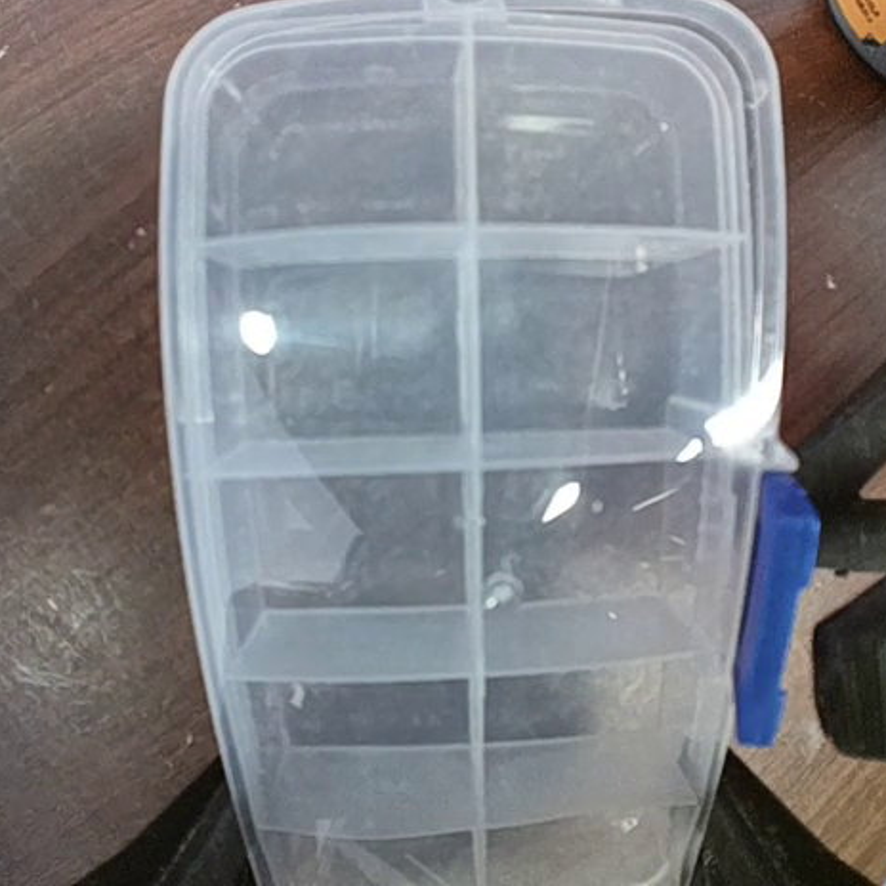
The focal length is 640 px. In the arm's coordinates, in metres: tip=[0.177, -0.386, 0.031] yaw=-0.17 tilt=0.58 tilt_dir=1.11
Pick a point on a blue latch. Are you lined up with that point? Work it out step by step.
Blue latch: at (789, 524)
Going straight down, the gripper lands at: (476, 780)
Error right in the picture ≈ 0.025 m
Error up in the picture ≈ 0.041 m
Picture right, in the arm's axes = (cos(yaw), sin(yaw)) = (cos(-0.17), sin(-0.17)) = (0.986, -0.169)
Picture up, in the arm's axes = (-sin(yaw), cos(yaw)) = (0.169, 0.986)
Move = error right · picture right + error up · picture up = 0.025 · (0.986, -0.169) + 0.041 · (0.169, 0.986) = (0.032, 0.036) m
Goal = tip + move = (0.177, -0.386) + (0.032, 0.036) = (0.209, -0.350) m
Length of the move = √(0.032² + 0.036²) = 0.048 m
Lined up (within 0.02 m)? 0.048 ≥ 0.02, so no
